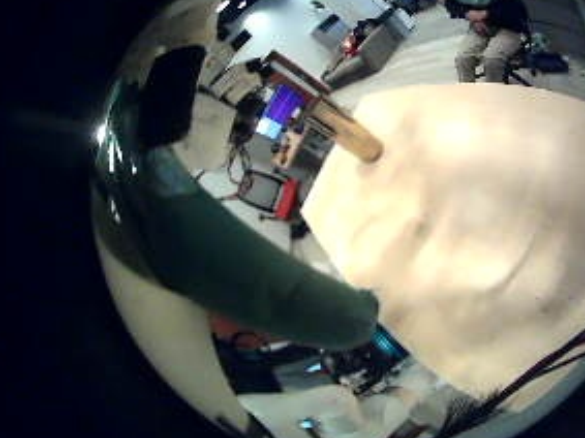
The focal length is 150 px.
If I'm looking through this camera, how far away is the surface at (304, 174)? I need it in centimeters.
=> 269.8 cm
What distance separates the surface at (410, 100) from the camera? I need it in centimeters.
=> 34.3 cm
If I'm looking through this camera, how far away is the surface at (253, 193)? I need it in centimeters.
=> 221.5 cm
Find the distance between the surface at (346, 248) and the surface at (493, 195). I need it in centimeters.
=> 45.7 cm
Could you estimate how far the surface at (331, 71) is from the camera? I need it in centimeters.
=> 268.4 cm
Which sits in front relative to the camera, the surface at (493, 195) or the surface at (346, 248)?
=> the surface at (493, 195)
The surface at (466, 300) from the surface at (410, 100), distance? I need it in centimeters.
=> 66.7 cm
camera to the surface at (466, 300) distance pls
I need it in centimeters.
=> 15.7 cm
